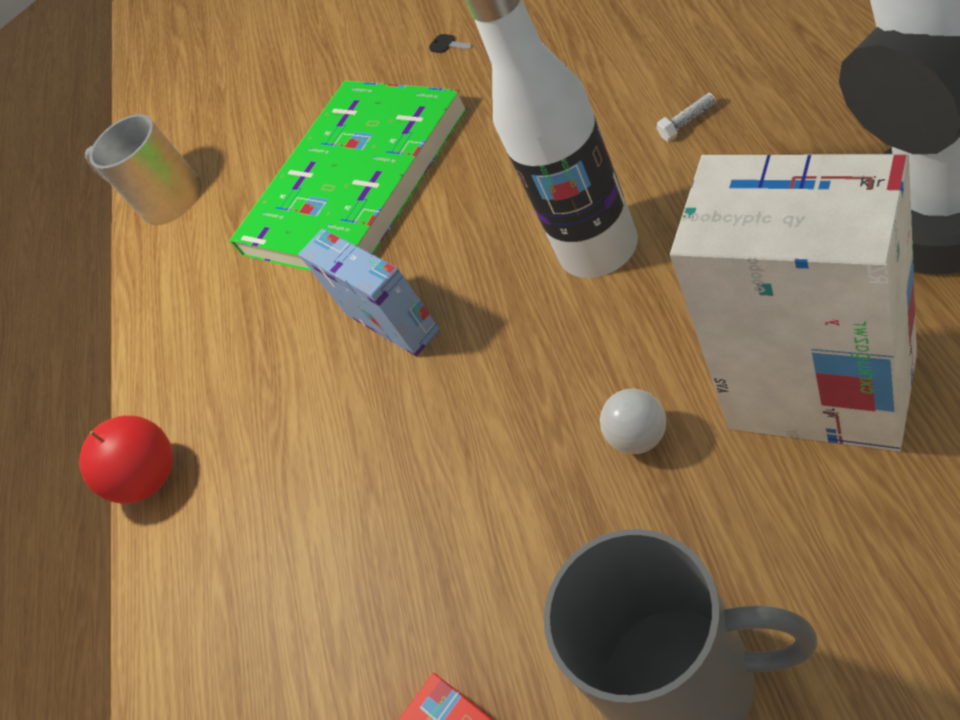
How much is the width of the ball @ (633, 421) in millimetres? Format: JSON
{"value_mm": 38}
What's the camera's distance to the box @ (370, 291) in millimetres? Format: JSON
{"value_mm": 665}
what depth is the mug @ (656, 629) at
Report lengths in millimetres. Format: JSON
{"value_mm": 539}
